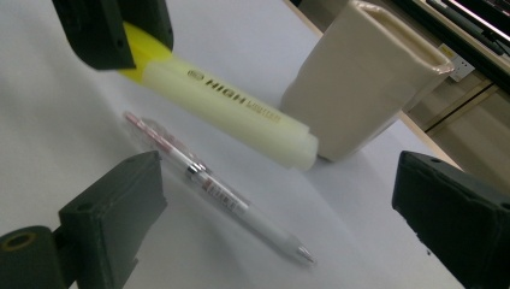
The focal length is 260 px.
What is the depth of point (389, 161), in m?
0.284
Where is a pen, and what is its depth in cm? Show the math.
Pixel: (149, 131)
Opposite edges: (125, 112), (308, 263)
Size in pixels = sqrt((308 - 125)**2 + (263 - 112)**2) = 237 px
Physical size ~ 14.5 cm
Depth = focal length * physical size / size in pixels = 260 * 14.5 / 237 = 15.9 cm
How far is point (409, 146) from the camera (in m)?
0.332
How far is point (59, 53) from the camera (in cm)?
17.7
